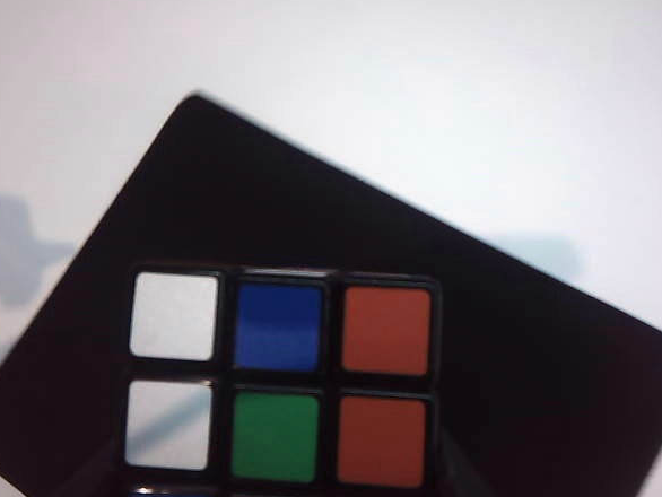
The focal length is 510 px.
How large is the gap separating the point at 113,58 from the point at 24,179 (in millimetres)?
114

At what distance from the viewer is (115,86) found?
15.54 inches

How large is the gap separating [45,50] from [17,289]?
0.20m

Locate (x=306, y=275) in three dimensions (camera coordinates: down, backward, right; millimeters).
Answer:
(5, -95, -5)

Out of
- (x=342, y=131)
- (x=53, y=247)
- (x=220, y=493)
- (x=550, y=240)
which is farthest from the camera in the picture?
(x=53, y=247)

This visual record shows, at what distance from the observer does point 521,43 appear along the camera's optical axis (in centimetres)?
33.3

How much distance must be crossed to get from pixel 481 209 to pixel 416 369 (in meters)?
0.24

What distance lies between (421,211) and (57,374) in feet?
0.86

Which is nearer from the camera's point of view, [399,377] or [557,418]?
[399,377]

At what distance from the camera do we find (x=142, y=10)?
40.7 centimetres

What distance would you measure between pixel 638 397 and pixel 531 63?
207 mm

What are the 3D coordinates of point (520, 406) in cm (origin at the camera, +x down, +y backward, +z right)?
(8.6, -27.9, 10.3)

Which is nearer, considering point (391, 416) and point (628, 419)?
point (391, 416)

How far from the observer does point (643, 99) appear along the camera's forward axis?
1.011 ft

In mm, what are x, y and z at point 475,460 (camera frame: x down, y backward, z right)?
(114, -277, 78)

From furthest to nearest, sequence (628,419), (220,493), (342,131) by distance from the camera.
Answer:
1. (342,131)
2. (628,419)
3. (220,493)

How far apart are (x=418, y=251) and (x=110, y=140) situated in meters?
0.24

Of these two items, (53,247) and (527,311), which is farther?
(53,247)

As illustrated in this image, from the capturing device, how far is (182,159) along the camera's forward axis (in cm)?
36.2

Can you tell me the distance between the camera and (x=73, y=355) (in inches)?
13.47

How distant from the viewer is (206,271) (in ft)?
0.31

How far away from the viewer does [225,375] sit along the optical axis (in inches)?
3.67

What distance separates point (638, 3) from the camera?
0.32 meters
